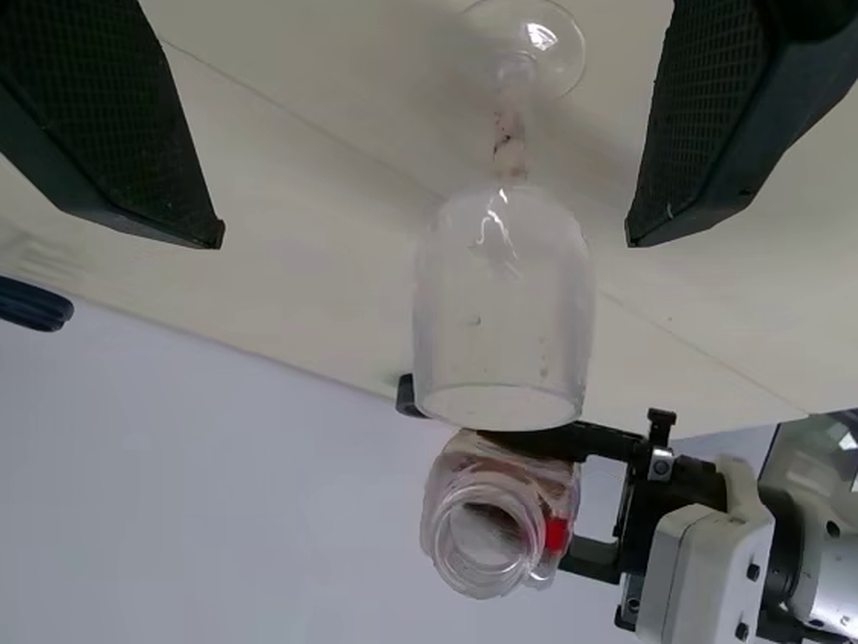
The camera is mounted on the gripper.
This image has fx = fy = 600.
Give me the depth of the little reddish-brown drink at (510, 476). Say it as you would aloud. twenty-two centimetres
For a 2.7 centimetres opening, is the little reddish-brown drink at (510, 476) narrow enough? no
